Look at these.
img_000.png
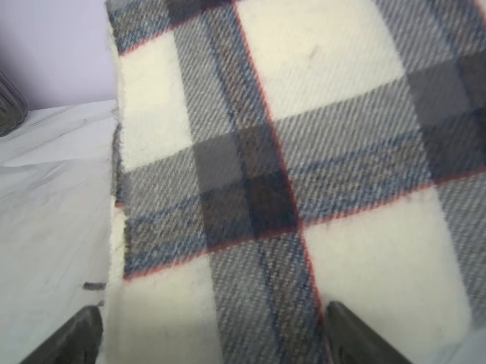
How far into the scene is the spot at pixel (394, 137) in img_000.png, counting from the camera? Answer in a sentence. The camera depth at the spot at pixel (394, 137) in img_000.png is 11.8 centimetres.
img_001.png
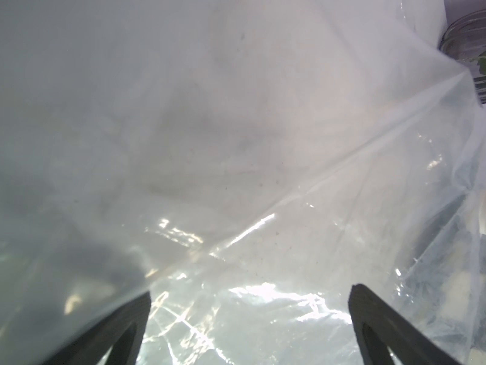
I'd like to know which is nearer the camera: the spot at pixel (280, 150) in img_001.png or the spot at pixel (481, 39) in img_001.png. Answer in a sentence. Of the spot at pixel (280, 150) in img_001.png and the spot at pixel (481, 39) in img_001.png, the camera is closer to the spot at pixel (280, 150) in img_001.png.
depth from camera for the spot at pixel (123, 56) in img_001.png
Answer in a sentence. The range from the camera to the spot at pixel (123, 56) in img_001.png is 7.4 centimetres.
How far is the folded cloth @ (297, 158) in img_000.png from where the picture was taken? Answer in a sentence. The distance from the camera to the folded cloth @ (297, 158) in img_000.png is 11.7 centimetres.
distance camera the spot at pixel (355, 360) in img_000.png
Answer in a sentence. The distance between the lens and the spot at pixel (355, 360) in img_000.png is 8.3 centimetres.
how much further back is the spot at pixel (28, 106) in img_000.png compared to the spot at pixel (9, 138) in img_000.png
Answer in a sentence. With the spot at pixel (9, 138) in img_000.png set to zero depth, the spot at pixel (28, 106) in img_000.png sits at 5.6 centimetres.
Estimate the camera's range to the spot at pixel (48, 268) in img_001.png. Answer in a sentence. The camera is separated from the spot at pixel (48, 268) in img_001.png by 7.6 centimetres.
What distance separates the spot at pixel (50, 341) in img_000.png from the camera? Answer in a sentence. Measured from the camera, the spot at pixel (50, 341) in img_000.png is 6.6 centimetres away.
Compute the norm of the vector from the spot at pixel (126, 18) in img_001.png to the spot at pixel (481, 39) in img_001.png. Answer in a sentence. A straight line from the spot at pixel (126, 18) in img_001.png to the spot at pixel (481, 39) in img_001.png would be 34.7 centimetres long.
